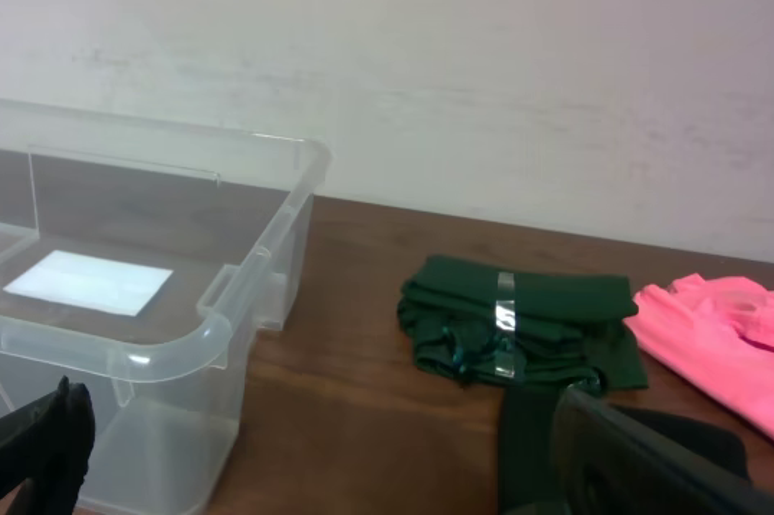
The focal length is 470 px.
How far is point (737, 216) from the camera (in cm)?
54.9
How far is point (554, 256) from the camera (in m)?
0.538
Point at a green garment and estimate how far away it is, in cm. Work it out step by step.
Location: (570, 343)
Endpoints: (397, 312), (634, 339)
Size in pixels = √((634 − 397)² + (339 − 312)²) = 239 px
Real size ≈ 18.3 cm
Distance = focal length × real size ÷ size in pixels = 470 × 18.3 ÷ 239 = 36.0 cm
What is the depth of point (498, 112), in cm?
53.6
